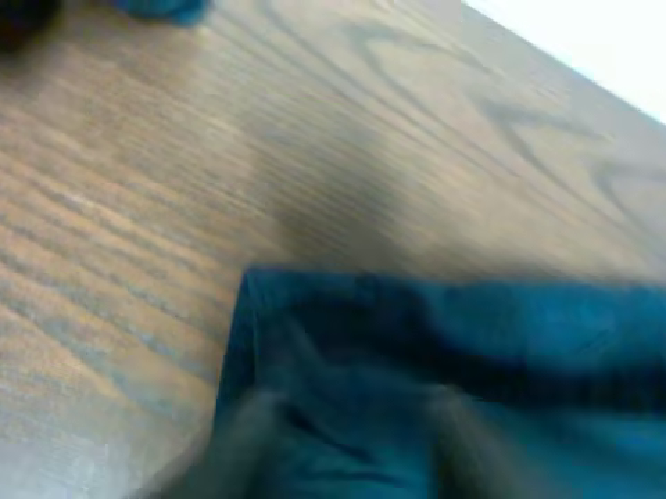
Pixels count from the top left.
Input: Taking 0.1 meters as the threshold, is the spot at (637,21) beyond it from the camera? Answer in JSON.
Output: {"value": true}
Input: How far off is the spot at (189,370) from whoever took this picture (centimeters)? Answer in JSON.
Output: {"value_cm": 19}
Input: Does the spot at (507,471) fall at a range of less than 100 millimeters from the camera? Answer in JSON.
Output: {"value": true}
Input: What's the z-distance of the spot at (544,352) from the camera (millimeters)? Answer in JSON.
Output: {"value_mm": 249}
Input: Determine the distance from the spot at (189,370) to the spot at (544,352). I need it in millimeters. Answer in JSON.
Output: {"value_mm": 189}
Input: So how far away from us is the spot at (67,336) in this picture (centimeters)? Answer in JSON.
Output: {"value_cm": 18}
